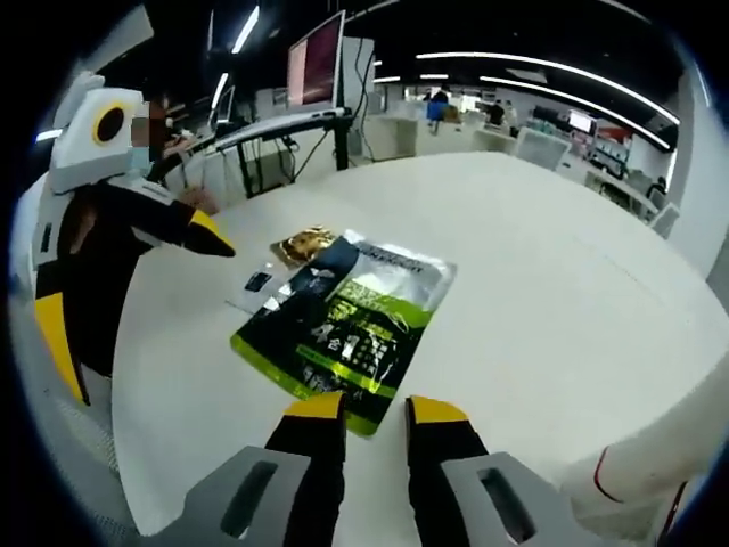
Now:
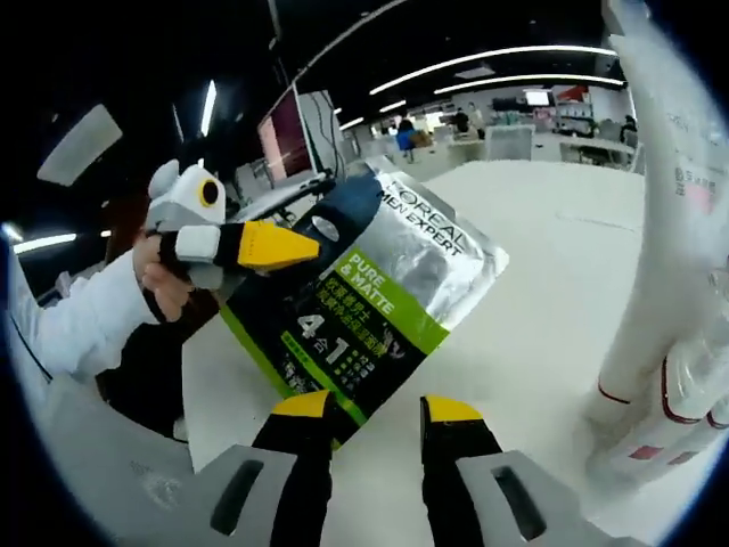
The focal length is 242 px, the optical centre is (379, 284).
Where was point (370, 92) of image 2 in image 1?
[417, 56]
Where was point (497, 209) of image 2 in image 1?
[518, 206]
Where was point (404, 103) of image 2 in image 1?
[446, 77]
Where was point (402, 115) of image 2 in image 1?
[440, 88]
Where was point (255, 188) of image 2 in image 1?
[270, 112]
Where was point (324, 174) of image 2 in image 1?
[342, 110]
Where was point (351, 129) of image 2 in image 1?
[384, 84]
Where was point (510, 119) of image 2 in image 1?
[545, 129]
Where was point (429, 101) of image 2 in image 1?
[471, 85]
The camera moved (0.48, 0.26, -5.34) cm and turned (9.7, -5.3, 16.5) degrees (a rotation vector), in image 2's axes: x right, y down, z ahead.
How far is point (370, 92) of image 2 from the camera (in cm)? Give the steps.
Same point in image 1: (417, 56)
Lens distortion: too large to triangulate
Depth ≈ 381.6 cm
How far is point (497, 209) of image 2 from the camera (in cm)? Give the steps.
Same point in image 1: (518, 206)
Lens distortion: too large to triangulate
Depth ≈ 38.7 cm
